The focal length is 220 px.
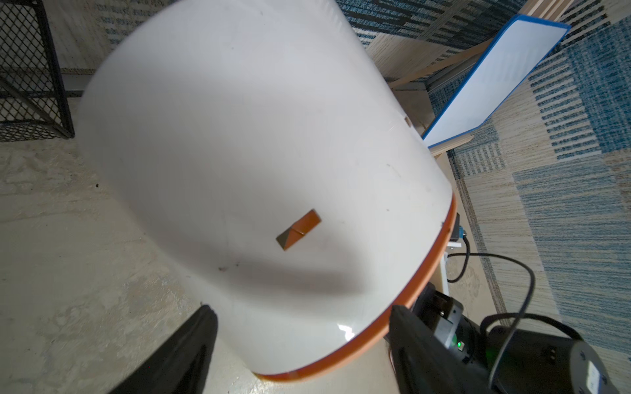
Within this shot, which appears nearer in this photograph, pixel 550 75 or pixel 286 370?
pixel 286 370

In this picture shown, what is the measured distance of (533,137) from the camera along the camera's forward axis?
1.709 ft

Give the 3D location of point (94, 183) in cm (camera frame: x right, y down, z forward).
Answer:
(-24.6, -0.9, 25.6)

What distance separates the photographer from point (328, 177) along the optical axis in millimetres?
111

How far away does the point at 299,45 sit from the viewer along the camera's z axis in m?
0.117

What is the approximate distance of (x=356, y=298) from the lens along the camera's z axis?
4.15 inches

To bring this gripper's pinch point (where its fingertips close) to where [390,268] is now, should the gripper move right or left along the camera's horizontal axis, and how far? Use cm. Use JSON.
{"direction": "right", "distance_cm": 4.3}

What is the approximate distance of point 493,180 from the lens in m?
0.604

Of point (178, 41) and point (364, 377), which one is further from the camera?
point (364, 377)

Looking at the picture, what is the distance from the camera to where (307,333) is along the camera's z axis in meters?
0.104

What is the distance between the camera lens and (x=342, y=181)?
112mm

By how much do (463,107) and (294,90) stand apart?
0.403 meters

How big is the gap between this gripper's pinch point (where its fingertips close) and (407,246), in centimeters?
6.2

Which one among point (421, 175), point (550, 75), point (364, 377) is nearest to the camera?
point (421, 175)

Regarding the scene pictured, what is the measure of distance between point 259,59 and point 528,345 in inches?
12.77

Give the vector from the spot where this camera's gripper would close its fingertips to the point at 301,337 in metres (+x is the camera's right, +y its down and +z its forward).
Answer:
(-0.002, 0.014, 0.009)

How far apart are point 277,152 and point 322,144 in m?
0.023

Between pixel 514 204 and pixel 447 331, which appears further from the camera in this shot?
pixel 514 204

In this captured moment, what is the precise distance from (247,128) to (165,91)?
0.041 meters

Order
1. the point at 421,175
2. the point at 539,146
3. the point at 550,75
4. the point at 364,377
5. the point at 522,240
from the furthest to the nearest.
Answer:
the point at 522,240, the point at 539,146, the point at 550,75, the point at 364,377, the point at 421,175

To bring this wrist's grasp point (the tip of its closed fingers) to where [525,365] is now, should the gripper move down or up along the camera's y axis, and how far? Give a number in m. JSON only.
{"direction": "down", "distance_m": 0.098}

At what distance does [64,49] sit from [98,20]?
0.057 m

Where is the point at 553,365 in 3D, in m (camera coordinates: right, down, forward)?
(0.212, 0.139, 0.188)

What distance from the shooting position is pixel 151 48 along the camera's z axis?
10.4 cm

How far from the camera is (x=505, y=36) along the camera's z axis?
0.282m

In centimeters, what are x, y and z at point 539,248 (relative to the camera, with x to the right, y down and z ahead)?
(58.5, 13.4, 54.9)

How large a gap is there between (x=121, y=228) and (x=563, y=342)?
1.520 ft
